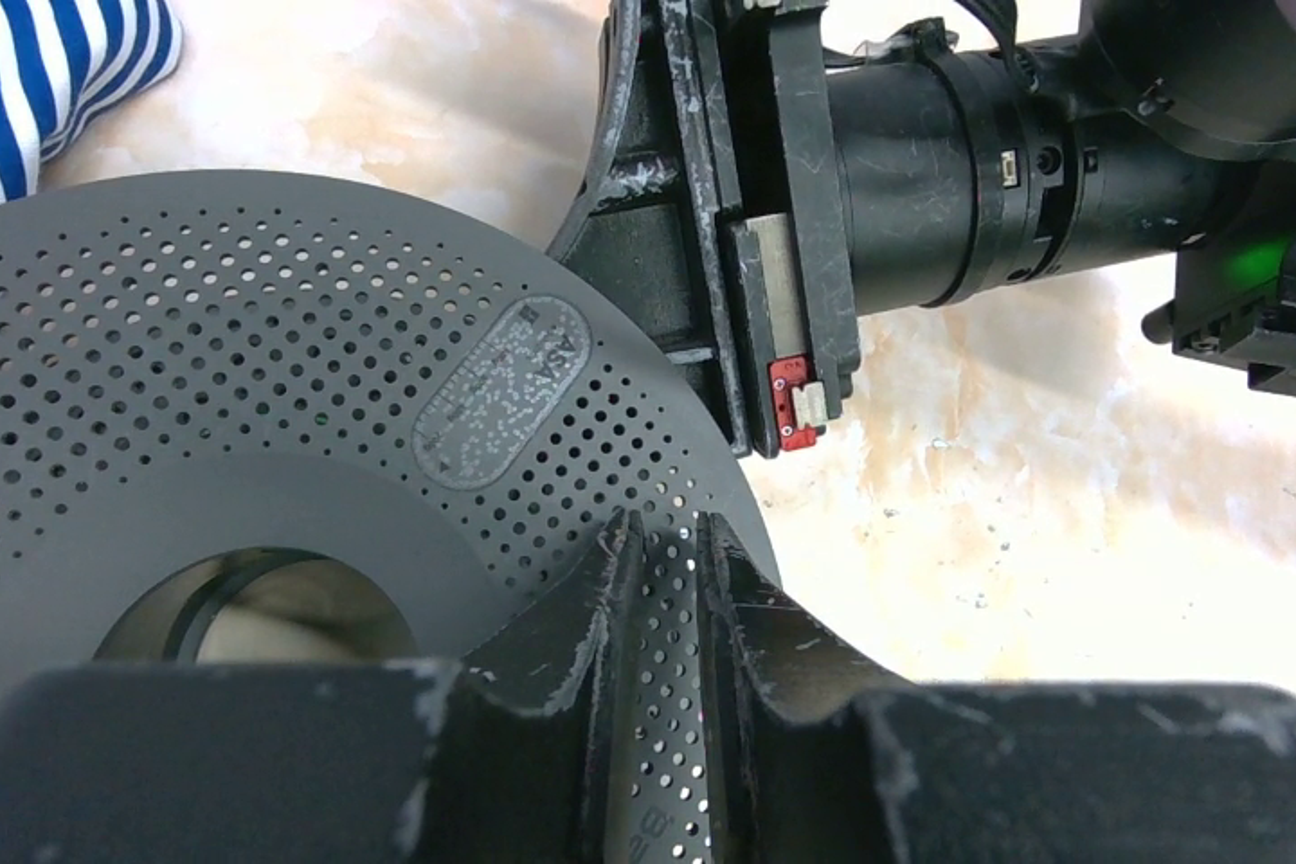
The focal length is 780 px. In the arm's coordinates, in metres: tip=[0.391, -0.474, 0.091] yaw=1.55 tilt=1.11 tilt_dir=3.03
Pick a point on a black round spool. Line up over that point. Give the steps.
Black round spool: at (188, 337)
Where the gripper would land: (662, 536)
Gap right in the picture: about -0.090 m
Gap up in the picture: about 0.032 m
Picture right, in the arm's axes = (cos(yaw), sin(yaw)) = (cos(1.55), sin(1.55)) = (0.021, 1.000)
Picture up, in the arm's axes = (-sin(yaw), cos(yaw)) = (-1.000, 0.021)
Move = gap right * picture right + gap up * picture up = -0.090 * (0.021, 1.000) + 0.032 * (-1.000, 0.021) = (-0.034, -0.089) m
New position = tip + move = (0.391, -0.474) + (-0.034, -0.089) = (0.357, -0.563) m
Length of the move = sqrt((-0.034)^2 + (-0.089)^2) = 0.095 m
Lined up before moving (within 0.02 m)? 0.095 >= 0.02, so no
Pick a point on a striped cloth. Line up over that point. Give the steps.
Striped cloth: at (13, 67)
Where the gripper would land: (662, 536)
Gap right in the picture: about -0.144 m
Gap up in the picture: about 0.102 m
Picture right, in the arm's axes = (cos(yaw), sin(yaw)) = (cos(1.55), sin(1.55)) = (0.021, 1.000)
Picture up, in the arm's axes = (-sin(yaw), cos(yaw)) = (-1.000, 0.021)
Move = gap right * picture right + gap up * picture up = -0.144 * (0.021, 1.000) + 0.102 * (-1.000, 0.021) = (-0.105, -0.142) m
New position = tip + move = (0.391, -0.474) + (-0.105, -0.142) = (0.286, -0.616) m
Length of the move = sqrt((-0.105)^2 + (-0.142)^2) = 0.177 m
Lined up before moving (within 0.02 m)? 0.177 >= 0.02, so no
